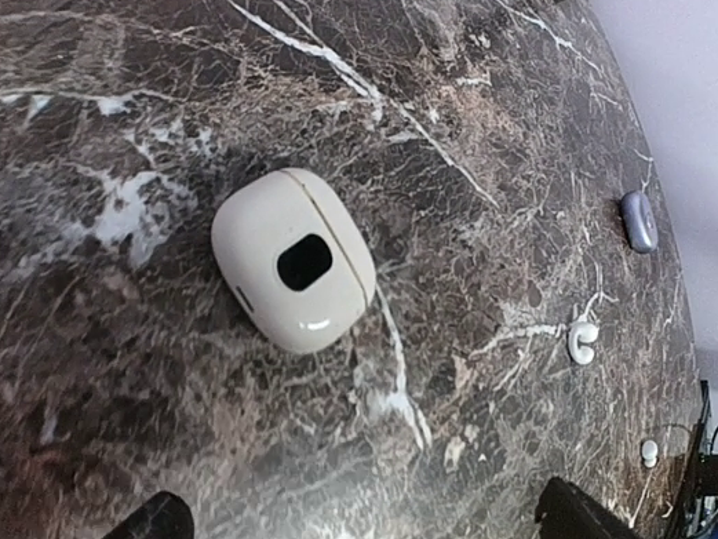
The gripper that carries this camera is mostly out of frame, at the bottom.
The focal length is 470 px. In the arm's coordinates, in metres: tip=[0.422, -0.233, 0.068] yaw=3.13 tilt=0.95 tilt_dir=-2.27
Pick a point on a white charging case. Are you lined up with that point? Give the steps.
White charging case: pixel (290, 248)
Going straight down, the gripper lands at: (249, 482)
Gap right in the image ≈ -0.002 m
Gap up in the image ≈ 0.067 m
Image right, in the arm's axes = (cos(yaw), sin(yaw)) = (cos(3.13), sin(3.13)) = (-1.000, 0.012)
Image up, in the arm's axes = (-sin(yaw), cos(yaw)) = (-0.012, -1.000)
Move = gap right × image right + gap up × image up = -0.002 × (-1.000, 0.012) + 0.067 × (-0.012, -1.000) = (0.001, -0.067) m
Goal = tip + move = (0.422, -0.233) + (0.001, -0.067) = (0.423, -0.300) m
Distance to move = √(0.001² + (-0.067)²) = 0.067 m
Lined up (within 0.02 m)? 0.067 ≥ 0.02, so no
